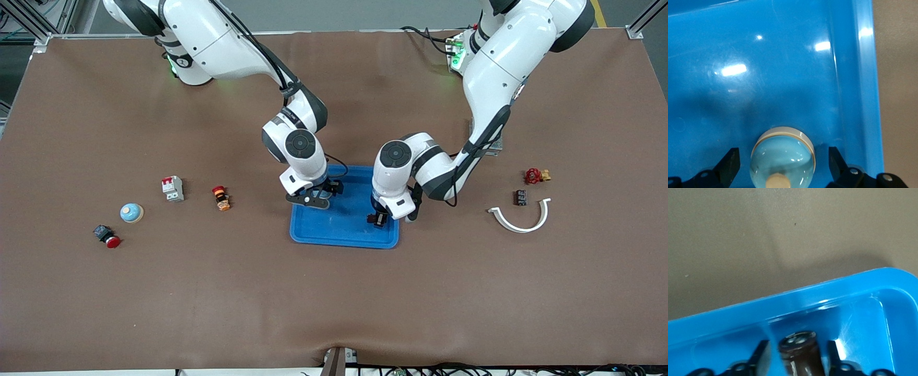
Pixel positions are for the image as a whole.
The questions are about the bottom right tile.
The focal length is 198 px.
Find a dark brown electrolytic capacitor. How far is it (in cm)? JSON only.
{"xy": [802, 360], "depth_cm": 12.6}
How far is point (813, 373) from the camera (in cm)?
12.8
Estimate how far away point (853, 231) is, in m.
0.16
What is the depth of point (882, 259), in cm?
16.2
